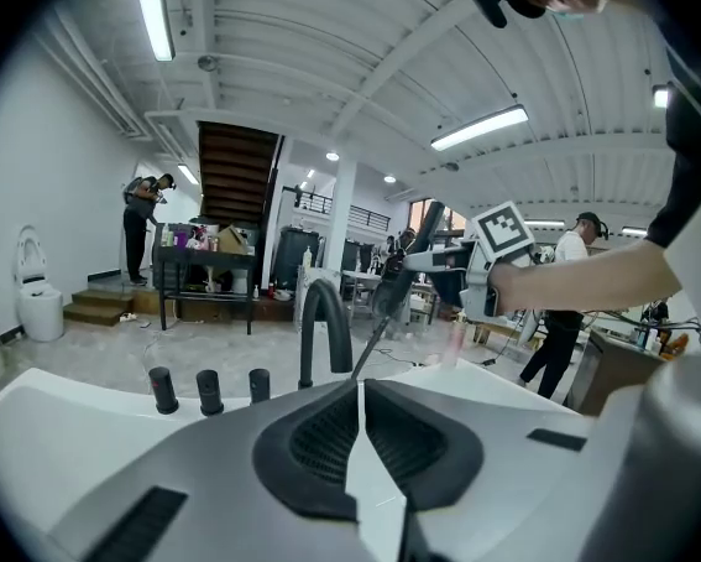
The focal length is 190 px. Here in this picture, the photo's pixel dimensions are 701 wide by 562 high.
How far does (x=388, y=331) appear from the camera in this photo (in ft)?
8.570

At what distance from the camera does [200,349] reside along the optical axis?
132.7 centimetres

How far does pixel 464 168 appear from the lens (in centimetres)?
240.1

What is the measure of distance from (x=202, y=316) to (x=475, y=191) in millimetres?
5019

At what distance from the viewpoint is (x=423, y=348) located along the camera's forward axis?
85.56 inches

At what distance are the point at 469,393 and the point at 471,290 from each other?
1.590 ft

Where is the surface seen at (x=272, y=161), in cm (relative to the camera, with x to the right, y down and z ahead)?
(-132.4, -203.8, 276.8)

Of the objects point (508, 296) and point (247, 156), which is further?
point (247, 156)

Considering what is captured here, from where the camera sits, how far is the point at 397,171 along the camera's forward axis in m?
2.962

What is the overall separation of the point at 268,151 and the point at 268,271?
195.3cm

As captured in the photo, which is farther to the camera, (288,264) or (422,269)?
(288,264)

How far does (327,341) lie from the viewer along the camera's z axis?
2.023 meters

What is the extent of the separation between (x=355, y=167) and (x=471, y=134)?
1.635 meters

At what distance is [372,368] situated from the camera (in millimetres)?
1589

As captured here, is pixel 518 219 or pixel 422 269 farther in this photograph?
pixel 422 269

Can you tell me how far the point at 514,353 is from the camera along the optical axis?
2224 mm

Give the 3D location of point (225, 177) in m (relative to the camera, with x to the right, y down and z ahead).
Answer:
(-2.255, -1.888, 2.804)

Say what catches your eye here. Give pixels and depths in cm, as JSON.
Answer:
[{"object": "spout", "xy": [339, 334], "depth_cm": 19.0}]
